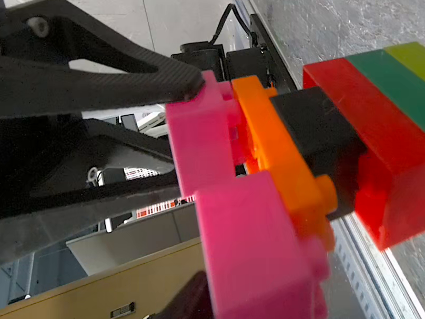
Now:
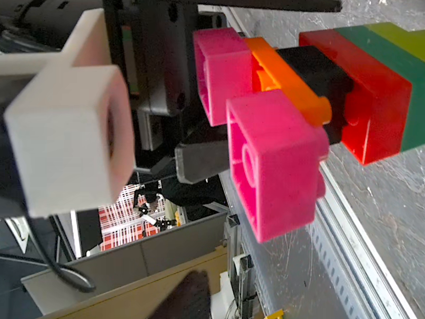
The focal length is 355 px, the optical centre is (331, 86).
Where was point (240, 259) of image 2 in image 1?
hidden
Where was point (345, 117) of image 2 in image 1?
moved
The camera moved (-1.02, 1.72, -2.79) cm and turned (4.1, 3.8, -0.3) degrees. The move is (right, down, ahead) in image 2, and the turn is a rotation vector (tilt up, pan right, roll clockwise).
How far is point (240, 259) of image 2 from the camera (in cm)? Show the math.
In image 1: hidden, so can't triangulate
Estimated depth: about 92.3 cm
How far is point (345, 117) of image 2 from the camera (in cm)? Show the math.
In image 1: it moved, so can't triangulate
Estimated depth: about 15.6 cm
